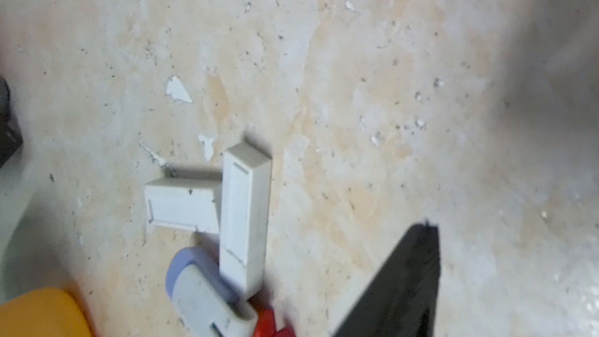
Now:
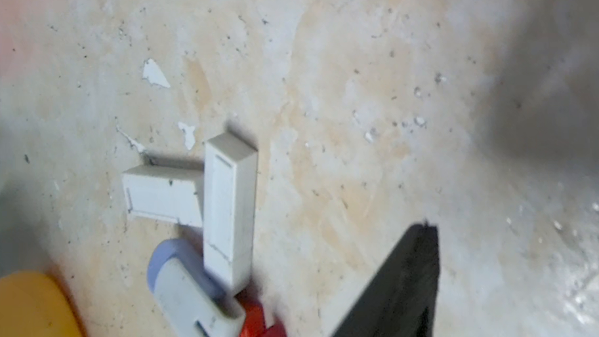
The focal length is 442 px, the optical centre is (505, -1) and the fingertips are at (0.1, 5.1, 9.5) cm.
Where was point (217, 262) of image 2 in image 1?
[232, 267]
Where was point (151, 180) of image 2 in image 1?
[171, 190]
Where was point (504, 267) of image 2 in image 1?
[497, 258]
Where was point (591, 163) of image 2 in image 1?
[572, 155]
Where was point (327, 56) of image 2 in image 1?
[337, 66]
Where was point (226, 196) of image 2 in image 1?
[241, 202]
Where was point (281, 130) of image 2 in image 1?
[294, 138]
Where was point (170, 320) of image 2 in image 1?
[187, 324]
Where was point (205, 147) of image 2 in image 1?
[223, 156]
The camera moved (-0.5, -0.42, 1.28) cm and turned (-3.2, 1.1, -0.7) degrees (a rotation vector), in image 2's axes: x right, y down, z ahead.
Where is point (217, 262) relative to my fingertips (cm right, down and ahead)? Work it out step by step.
Match in image 1: (232, 267)
Lens distortion: small
Corrected for the turn = (232, 267) rotated by (3.2, -1.1, 0.7) degrees = (226, 234)
Parallax in y = 234 - 262 = -28 px
Pixels from centre = 234 - (-1) = 235 px
Depth = (focal length * move down - pixels from centre * move ahead) / parallax = (442 * (-0.42) - 235 * 1.28) / (-28) = (-185.64 - 300.8) / (-28) = -486.44 / (-28) = 17.4 cm
Right of the camera ≈ -11.4 cm
Down from the camera ≈ 9.7 cm
Offset = (right, down, depth) - fingertips = (-11.4, 9.7, 17.4) - (0.1, 5.1, 9.5) = (-11.5, 4.6, 7.9) cm
Between the fingers? no
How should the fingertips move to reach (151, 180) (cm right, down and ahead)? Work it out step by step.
Match in image 1: (171, 190)
Lens distortion: small, but non-square pixels can throw off triangulation
Depth by eye ≈ 18.0 cm
Right of the camera ≈ -14.5 cm
Down from the camera ≈ 6.9 cm
Offset = (right, down, depth) - fingertips = (-14.5, 6.9, 18.0) - (0.1, 5.1, 9.5) = (-14.6, 1.8, 8.5) cm
Between the fingers? no
